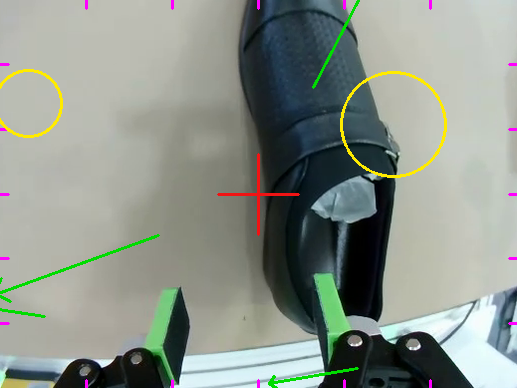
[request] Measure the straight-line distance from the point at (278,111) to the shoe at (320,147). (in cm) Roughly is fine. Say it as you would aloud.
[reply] Four centimetres.
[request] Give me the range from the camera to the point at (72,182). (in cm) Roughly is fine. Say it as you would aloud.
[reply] Twenty-three centimetres.
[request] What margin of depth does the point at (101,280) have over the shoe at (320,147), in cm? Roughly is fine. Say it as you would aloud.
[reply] Six centimetres.
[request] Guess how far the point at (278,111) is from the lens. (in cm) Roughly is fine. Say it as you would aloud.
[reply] Twenty-one centimetres.
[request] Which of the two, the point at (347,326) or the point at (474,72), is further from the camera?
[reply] The point at (474,72).
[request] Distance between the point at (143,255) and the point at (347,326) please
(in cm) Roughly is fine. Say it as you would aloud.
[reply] Eighteen centimetres.
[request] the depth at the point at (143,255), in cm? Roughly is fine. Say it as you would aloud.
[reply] Twenty-five centimetres.
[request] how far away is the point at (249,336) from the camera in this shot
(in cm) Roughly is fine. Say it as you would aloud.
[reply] Twenty-nine centimetres.
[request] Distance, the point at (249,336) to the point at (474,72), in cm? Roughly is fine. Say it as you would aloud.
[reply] Thirty-four centimetres.
